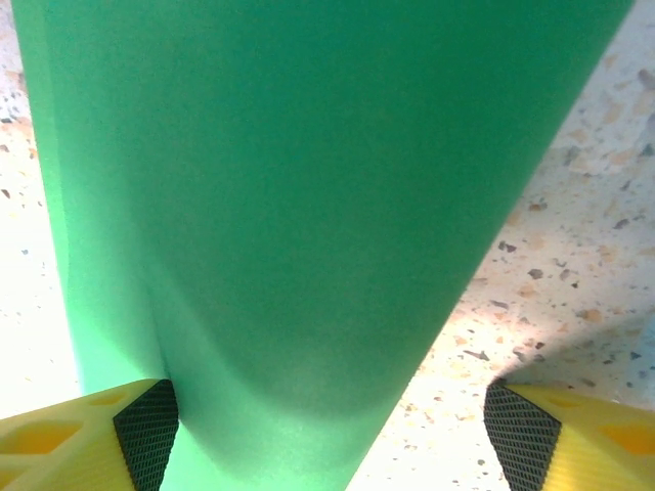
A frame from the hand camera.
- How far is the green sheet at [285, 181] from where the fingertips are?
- 2.1 in
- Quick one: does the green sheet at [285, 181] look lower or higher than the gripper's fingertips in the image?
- higher
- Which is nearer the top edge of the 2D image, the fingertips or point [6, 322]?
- point [6, 322]
